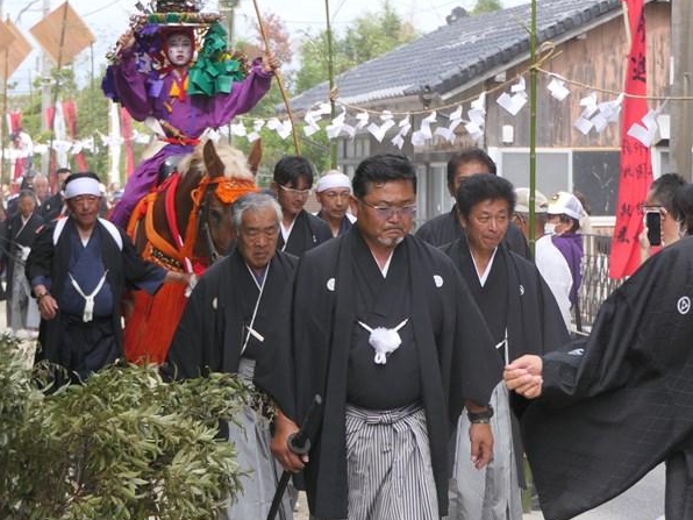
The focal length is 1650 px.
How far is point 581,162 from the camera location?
73.2ft

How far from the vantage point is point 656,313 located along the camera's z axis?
15.7 feet

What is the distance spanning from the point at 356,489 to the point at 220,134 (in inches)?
213

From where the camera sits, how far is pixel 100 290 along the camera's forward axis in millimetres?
10071

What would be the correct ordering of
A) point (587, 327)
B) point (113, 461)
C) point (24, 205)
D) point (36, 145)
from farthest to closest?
point (36, 145) > point (24, 205) > point (587, 327) > point (113, 461)

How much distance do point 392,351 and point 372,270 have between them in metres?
0.37

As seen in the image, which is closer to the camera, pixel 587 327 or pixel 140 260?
pixel 140 260

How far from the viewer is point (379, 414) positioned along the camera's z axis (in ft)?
21.2

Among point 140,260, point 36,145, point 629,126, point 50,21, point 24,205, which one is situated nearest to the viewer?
point 140,260

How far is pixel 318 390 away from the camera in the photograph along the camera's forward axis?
6.49 metres

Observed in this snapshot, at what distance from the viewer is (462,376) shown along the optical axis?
6.60 meters

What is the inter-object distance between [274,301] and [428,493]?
1905 mm

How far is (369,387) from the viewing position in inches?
252

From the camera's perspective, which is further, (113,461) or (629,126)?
(629,126)

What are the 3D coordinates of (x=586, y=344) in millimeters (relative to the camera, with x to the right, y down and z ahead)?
(725, 257, 5019)

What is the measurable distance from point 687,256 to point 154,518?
2220 millimetres

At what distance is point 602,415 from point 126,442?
5.76ft

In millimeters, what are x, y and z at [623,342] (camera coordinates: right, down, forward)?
(812, 243, 4872)

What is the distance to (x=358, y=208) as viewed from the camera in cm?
660

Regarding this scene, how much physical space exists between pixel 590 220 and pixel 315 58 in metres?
17.3

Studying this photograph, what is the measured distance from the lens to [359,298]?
6.50 metres

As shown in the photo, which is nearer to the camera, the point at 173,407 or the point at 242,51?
the point at 173,407

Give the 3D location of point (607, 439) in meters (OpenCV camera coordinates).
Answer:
(0.78, 0.54, 4.97)
